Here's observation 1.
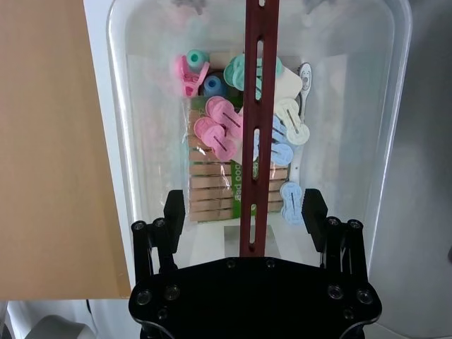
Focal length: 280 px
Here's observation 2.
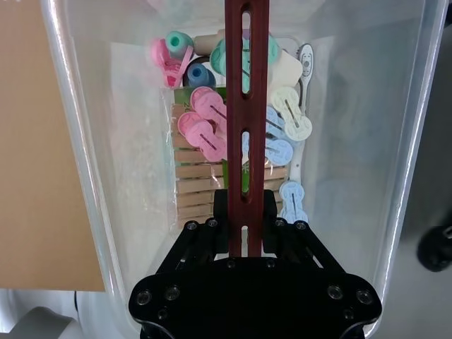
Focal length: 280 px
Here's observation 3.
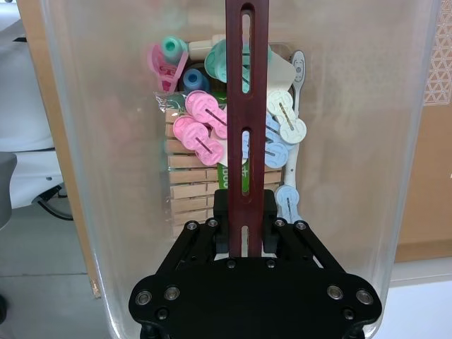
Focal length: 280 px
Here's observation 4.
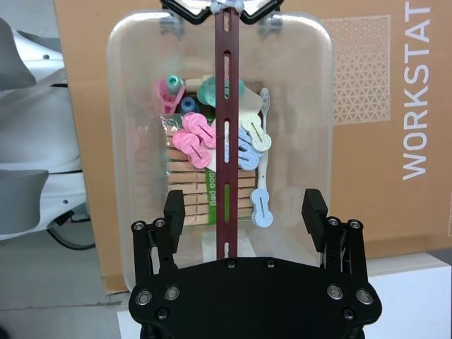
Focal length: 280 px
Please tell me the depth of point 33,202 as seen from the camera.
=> Roughly 39.0cm
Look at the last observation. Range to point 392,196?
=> Roughly 43.7cm
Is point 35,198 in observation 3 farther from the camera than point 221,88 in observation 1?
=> Yes
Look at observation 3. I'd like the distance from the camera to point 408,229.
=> Roughly 38.1cm
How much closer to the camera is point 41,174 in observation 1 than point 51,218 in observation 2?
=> 6.6cm
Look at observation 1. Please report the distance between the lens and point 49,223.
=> Roughly 44.0cm
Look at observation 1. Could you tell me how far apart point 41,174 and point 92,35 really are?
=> Roughly 22.4cm
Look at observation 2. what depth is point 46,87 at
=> Roughly 42.6cm
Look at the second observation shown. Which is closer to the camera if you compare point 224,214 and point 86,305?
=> Point 224,214
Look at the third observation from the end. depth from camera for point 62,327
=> Roughly 53.1cm
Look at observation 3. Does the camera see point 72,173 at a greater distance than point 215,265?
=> Yes
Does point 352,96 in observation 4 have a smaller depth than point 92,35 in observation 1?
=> No
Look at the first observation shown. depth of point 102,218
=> Roughly 43.6cm
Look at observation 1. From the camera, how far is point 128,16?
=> Roughly 18.2cm
